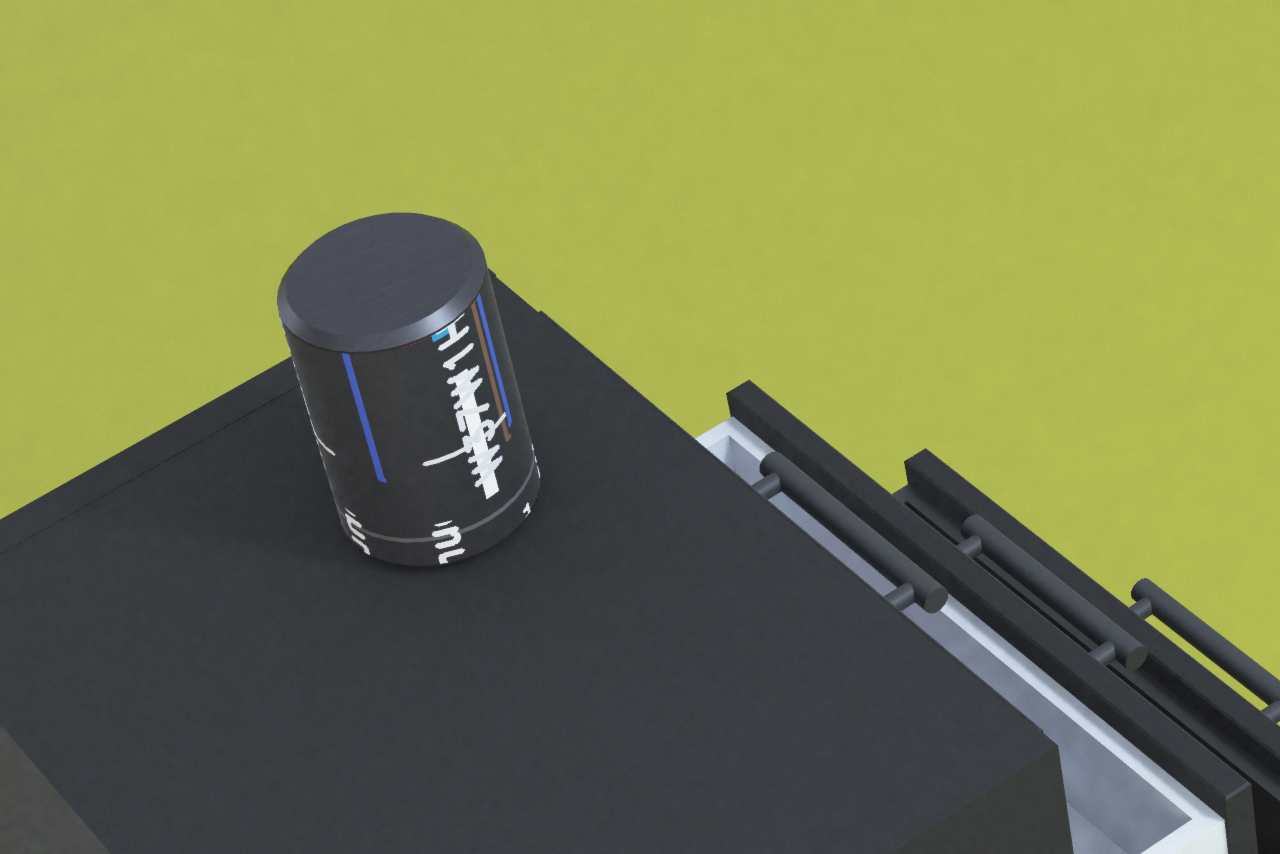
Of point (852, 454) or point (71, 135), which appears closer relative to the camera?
point (852, 454)

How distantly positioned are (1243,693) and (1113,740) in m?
0.49

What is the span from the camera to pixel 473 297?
136.2cm

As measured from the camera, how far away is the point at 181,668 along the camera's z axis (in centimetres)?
140.5

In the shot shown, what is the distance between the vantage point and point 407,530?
1.41 metres

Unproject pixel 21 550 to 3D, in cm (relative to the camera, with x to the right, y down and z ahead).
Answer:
(-22.8, 4.6, 146.7)

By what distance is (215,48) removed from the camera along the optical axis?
2.51 meters

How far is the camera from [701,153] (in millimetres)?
2347

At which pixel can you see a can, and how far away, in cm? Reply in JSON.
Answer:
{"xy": [410, 388], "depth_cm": 136.2}

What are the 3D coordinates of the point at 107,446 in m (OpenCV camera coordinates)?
(-0.299, 0.011, 2.237)

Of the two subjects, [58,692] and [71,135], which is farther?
[71,135]

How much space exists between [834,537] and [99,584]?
1.018ft

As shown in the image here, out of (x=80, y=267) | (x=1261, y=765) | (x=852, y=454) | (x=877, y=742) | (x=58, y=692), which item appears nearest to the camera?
(x=877, y=742)

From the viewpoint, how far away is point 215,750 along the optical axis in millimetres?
1371

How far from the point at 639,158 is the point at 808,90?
11.1cm

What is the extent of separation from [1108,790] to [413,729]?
0.28 meters

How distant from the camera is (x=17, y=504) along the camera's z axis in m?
2.21

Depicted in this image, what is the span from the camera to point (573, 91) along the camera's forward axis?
7.921 ft
